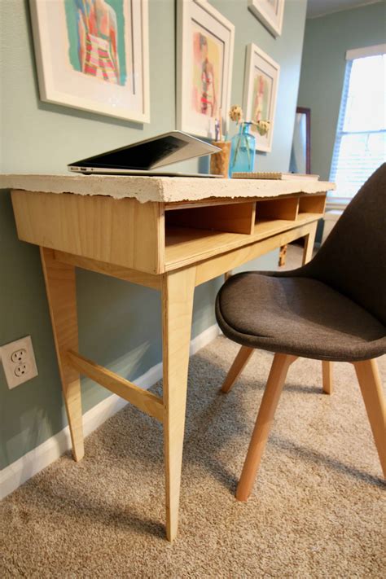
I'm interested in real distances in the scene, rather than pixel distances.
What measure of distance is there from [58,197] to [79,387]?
0.54m

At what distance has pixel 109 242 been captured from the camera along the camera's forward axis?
474mm

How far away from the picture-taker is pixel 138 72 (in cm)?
81

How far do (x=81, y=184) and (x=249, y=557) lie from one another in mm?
840

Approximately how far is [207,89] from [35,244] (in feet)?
2.76

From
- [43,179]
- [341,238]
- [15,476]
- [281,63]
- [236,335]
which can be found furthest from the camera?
[281,63]

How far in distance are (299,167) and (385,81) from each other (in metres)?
1.07

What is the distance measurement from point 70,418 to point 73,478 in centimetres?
17

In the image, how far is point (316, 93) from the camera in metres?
3.31

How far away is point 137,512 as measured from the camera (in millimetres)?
752

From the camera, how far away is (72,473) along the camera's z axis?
85 centimetres

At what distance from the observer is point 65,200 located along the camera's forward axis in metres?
0.51

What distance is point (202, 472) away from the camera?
866mm

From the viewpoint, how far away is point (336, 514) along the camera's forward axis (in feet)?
2.51

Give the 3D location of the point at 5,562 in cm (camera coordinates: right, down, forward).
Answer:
(-40, 59, 65)

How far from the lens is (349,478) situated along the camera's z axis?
2.83 ft

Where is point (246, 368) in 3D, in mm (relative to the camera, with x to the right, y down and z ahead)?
(239, 354, 1345)

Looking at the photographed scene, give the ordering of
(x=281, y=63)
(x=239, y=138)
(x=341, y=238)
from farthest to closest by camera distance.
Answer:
(x=281, y=63)
(x=239, y=138)
(x=341, y=238)

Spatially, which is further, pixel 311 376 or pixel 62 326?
pixel 311 376

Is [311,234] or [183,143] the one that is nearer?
[183,143]

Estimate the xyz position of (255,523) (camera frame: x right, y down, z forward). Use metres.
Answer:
(0.15, 0.58, 0.74)

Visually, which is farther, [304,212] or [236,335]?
[304,212]

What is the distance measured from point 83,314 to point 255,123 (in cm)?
112
